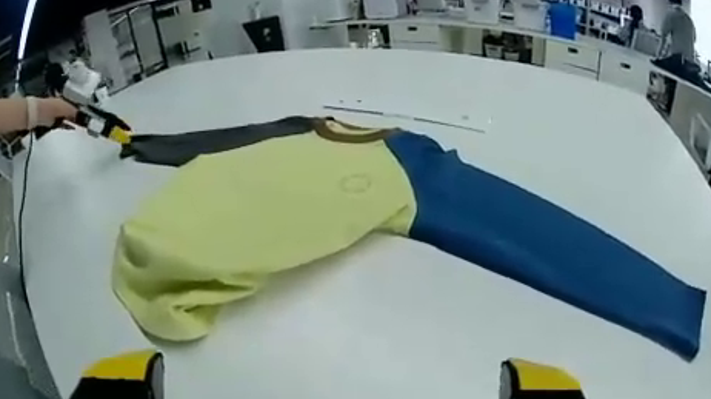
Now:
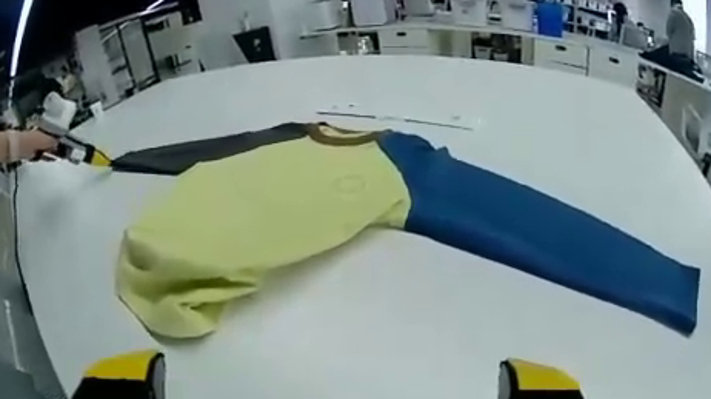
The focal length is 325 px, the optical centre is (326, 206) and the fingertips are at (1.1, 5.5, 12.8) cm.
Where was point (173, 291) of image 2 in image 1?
[168, 291]
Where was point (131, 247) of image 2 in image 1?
[127, 243]
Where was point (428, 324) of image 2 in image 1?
[429, 338]
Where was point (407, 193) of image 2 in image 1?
[412, 197]
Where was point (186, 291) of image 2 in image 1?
[181, 293]
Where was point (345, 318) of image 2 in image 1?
[344, 327]
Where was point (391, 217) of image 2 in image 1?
[396, 223]
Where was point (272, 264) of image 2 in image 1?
[271, 268]
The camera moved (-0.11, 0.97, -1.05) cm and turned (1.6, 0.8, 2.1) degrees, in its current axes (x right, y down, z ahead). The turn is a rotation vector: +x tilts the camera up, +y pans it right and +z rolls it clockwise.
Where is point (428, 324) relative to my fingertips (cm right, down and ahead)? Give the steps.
Match in image 1: (429, 338)
Lens distortion: too large to triangulate
Depth: about 20.7 cm
Right of the camera: about 7.1 cm
Down from the camera: about 8.2 cm
Offset = (right, down, depth) - fingertips = (7.1, 8.2, 20.7) - (1.1, 5.5, 12.8) = (6.0, 2.7, 7.9) cm
Is that point where the fingertips would close? no
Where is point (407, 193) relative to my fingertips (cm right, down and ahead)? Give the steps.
Match in image 1: (412, 197)
Lens distortion: small
Without the rotation = (412, 197) rotated by (-1.6, -0.8, -2.1) degrees = (407, 203)
Shift in y = 203 - 193 = 10 px
Pixels from centre = 203 - 206 = -3 px
Depth = (focal length * move down - pixels from centre * move ahead) / shift = (325 * 0.97 - (-3) * (-1.05)) / 10 = (315.25 - 3.15) / 10 = 312.1 / 10 = 31.2 cm
Right of the camera: about 8.0 cm
Down from the camera: about -1.3 cm
Offset = (right, down, depth) - fingertips = (8.0, -1.3, 31.2) - (1.1, 5.5, 12.8) = (6.9, -6.8, 18.4) cm
Is that point where the fingertips would close? no
